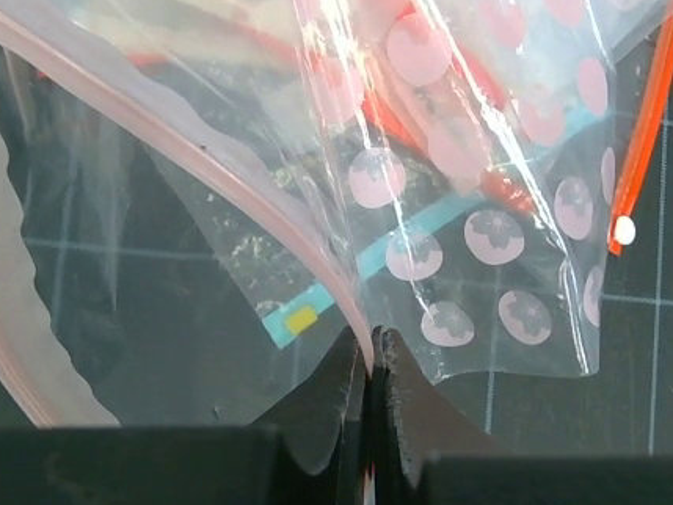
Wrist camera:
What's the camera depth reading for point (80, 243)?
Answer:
Somewhere near 28.1 centimetres.
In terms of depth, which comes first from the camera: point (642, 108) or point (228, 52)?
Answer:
That's point (228, 52).
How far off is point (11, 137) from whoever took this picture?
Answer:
It's 28.6 centimetres away.
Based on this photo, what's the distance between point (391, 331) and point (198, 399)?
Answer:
That's roughly 17.0 centimetres.
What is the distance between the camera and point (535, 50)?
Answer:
That's 31.9 centimetres.
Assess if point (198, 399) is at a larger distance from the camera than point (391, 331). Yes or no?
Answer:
yes
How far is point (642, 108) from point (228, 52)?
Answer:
Straight line: 23.1 centimetres.
